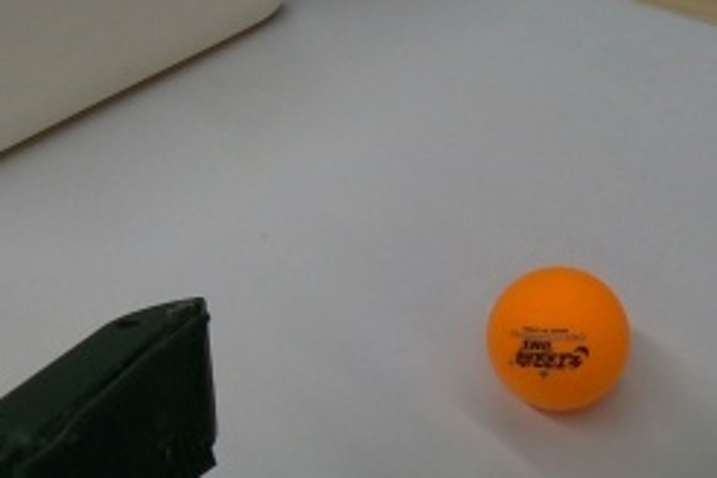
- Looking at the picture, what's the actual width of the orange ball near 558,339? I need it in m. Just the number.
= 0.037
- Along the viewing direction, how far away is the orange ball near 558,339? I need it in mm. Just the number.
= 163
